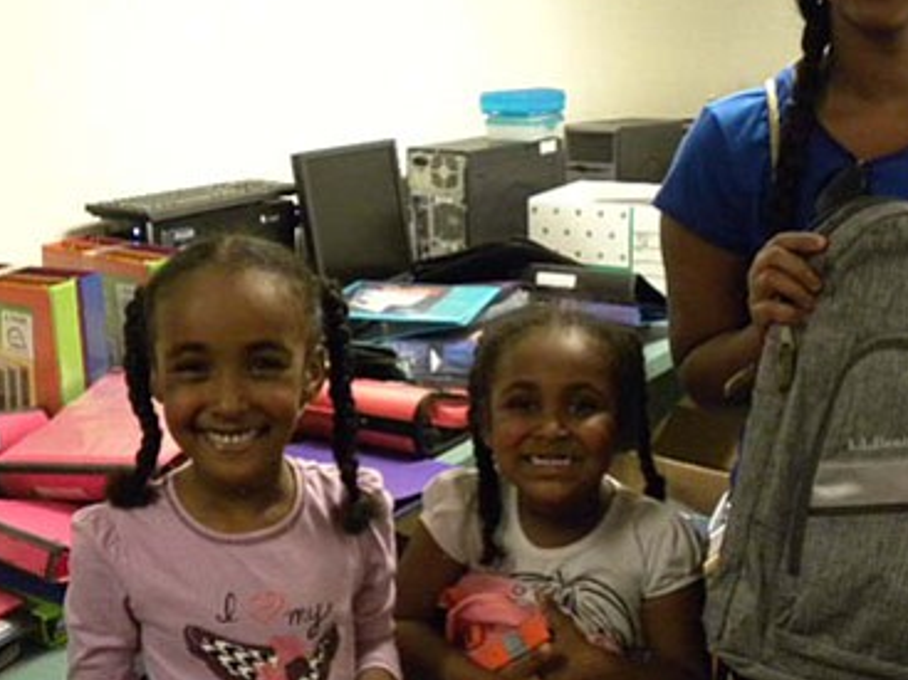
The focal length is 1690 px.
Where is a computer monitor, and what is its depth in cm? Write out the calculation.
Position in the image: (352, 211)
Endpoints: (335, 147), (372, 278)
Size in pixels = sqrt((372 - 335)^2 + (278 - 147)^2) = 136 px
Real size: about 22.5 cm
Depth = focal length * real size / size in pixels = 1690 * 22.5 / 136 = 279.6 cm
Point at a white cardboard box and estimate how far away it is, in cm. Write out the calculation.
Position in the image: (602, 226)
Endpoints: (530, 204), (659, 241)
Size in pixels = sqrt((659 - 530)^2 + (241 - 204)^2) = 134 px
Real size: about 23.6 cm
Depth = focal length * real size / size in pixels = 1690 * 23.6 / 134 = 297.6 cm
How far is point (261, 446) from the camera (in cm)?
168.8
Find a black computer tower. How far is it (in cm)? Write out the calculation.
Position in the image: (476, 191)
Endpoints: (409, 218), (562, 154)
Size in pixels = sqrt((562 - 409)^2 + (218 - 154)^2) = 166 px
Real size: about 29.6 cm
Depth = focal length * real size / size in pixels = 1690 * 29.6 / 166 = 301.3 cm
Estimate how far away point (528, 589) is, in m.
1.770
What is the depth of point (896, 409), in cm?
161.6
